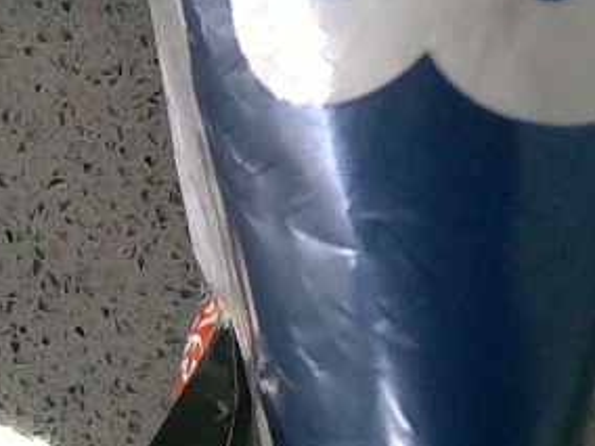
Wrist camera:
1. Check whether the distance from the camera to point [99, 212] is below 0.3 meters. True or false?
true
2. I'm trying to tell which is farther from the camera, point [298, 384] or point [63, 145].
Between point [63, 145] and point [298, 384], the one that lies farther from the camera is point [63, 145].
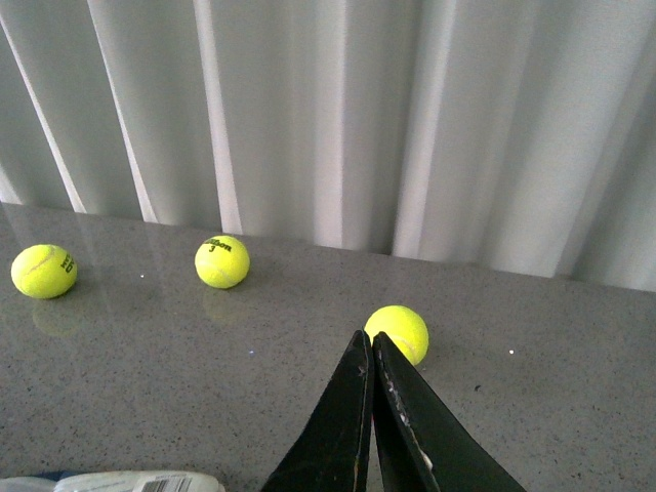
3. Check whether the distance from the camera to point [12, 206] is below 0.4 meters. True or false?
false
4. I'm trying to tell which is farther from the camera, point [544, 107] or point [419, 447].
Between point [419, 447] and point [544, 107], the one that lies farther from the camera is point [544, 107].
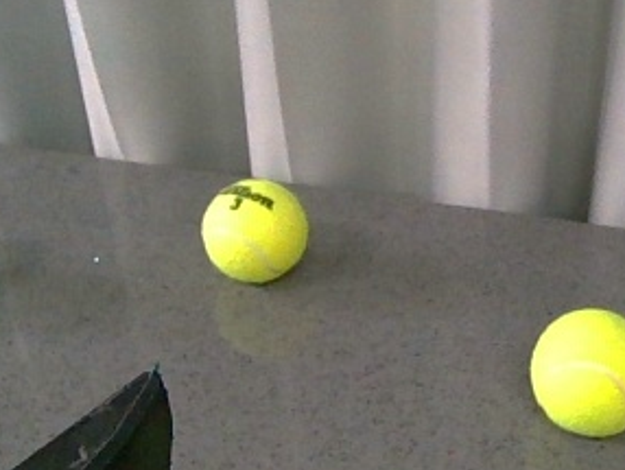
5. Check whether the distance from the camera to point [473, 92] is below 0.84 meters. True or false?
true
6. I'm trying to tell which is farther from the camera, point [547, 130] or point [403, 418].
Between point [403, 418] and point [547, 130], the one that lies farther from the camera is point [547, 130].
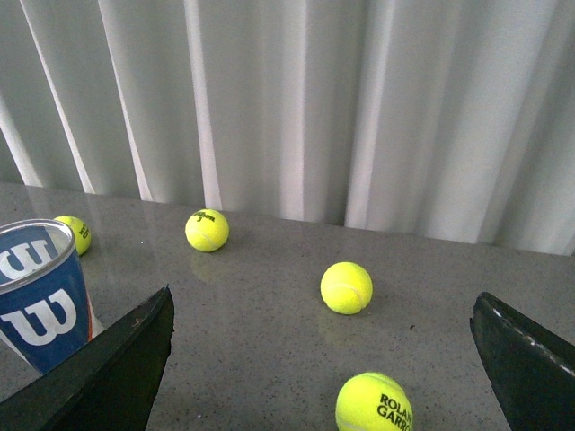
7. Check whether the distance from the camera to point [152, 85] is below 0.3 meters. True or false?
false
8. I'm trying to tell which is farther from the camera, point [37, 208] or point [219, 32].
Between point [219, 32] and point [37, 208], the one that lies farther from the camera is point [37, 208].
